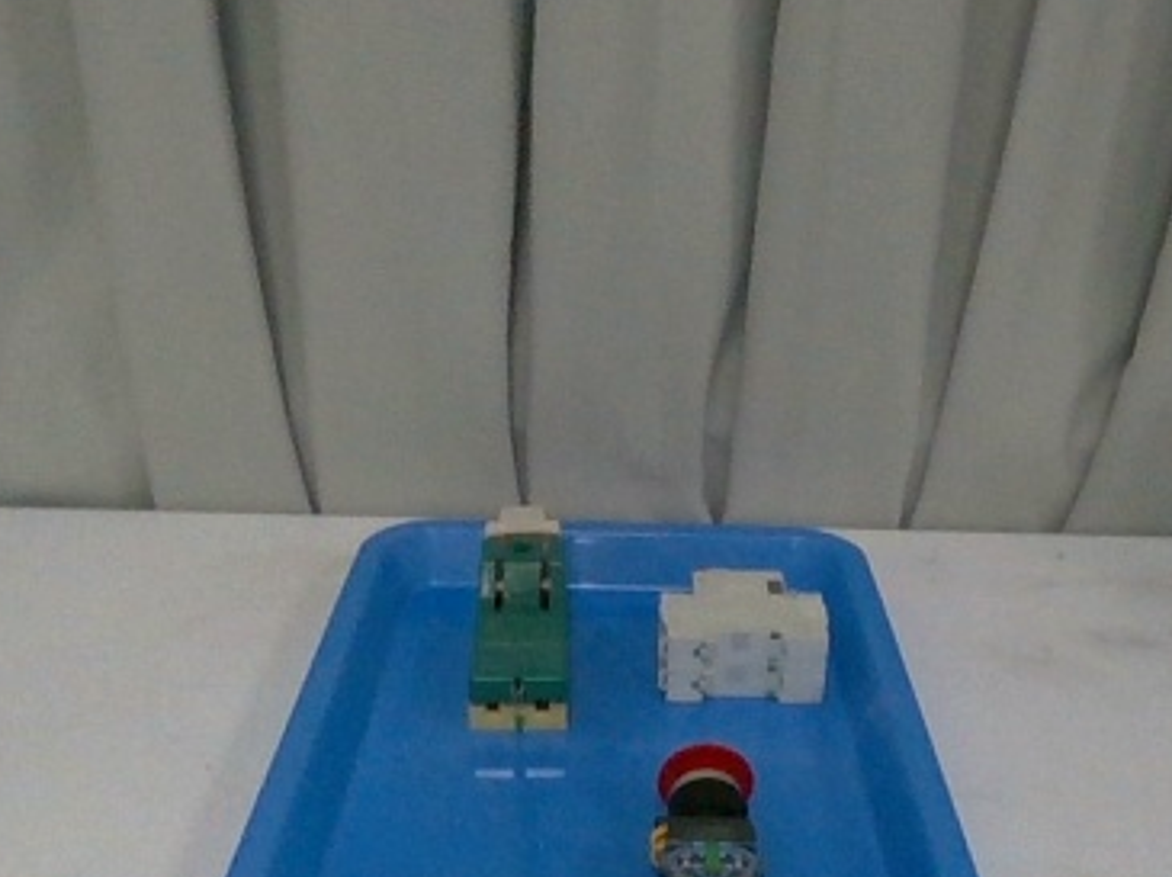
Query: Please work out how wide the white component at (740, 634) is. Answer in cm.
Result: around 7.5cm
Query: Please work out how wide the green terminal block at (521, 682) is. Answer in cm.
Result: around 4.2cm
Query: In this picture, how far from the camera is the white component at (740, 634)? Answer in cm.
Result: around 57.9cm
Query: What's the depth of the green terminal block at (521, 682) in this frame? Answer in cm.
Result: around 55.6cm
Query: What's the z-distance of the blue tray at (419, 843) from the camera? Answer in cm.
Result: around 50.3cm
